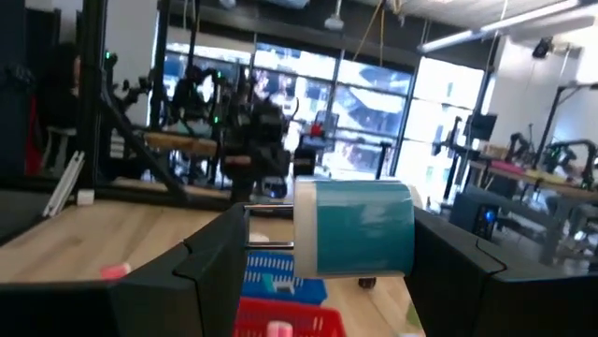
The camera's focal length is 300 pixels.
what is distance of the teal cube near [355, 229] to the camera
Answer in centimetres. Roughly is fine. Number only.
9
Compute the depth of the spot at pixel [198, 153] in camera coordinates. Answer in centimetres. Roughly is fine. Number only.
167
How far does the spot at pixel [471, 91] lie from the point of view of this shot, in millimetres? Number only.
4466
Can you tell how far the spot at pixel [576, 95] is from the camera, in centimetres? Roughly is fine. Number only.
347
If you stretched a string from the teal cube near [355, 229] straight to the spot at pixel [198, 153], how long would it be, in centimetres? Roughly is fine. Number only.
168
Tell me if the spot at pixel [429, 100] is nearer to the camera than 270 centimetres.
No
